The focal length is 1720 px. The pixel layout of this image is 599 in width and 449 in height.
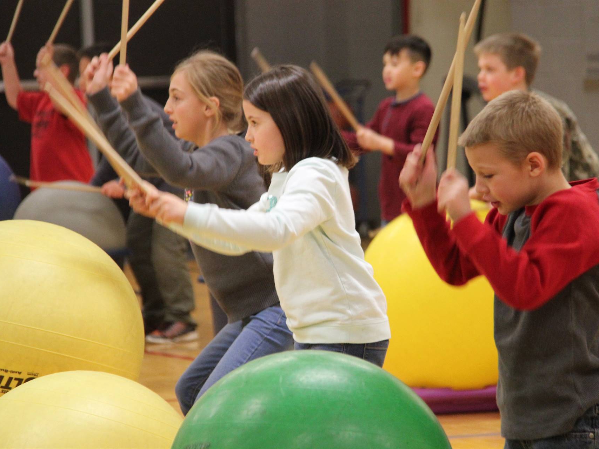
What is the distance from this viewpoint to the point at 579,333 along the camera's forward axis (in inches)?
142

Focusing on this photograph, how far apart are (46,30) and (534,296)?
1256 cm

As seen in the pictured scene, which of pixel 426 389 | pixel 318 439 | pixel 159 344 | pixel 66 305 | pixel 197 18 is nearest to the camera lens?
pixel 318 439

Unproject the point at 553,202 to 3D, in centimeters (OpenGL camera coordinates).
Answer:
(53, 5, -357)

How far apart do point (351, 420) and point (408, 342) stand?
3660 mm

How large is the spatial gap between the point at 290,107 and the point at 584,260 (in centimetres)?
144

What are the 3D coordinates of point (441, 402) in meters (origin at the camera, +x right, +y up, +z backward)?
(0.60, -0.75, -7.21)

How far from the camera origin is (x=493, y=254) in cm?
341

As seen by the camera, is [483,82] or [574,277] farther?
[483,82]

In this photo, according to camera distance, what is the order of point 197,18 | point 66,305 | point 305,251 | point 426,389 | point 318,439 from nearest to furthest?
point 318,439 → point 305,251 → point 66,305 → point 426,389 → point 197,18

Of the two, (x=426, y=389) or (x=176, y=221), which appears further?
(x=426, y=389)

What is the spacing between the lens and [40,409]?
173 inches

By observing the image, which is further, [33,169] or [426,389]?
[33,169]

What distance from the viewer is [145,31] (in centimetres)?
1619

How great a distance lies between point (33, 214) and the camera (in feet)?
31.7

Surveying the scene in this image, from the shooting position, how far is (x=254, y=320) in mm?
5412

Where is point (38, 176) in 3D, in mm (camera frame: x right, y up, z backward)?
(-1792, 329, -11815)

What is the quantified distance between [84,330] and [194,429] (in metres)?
2.11

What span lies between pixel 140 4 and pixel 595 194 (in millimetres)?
12554

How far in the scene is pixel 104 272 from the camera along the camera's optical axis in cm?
607

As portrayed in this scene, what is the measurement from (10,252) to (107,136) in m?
0.61

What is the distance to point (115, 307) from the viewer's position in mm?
5917

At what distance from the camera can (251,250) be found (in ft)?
15.0
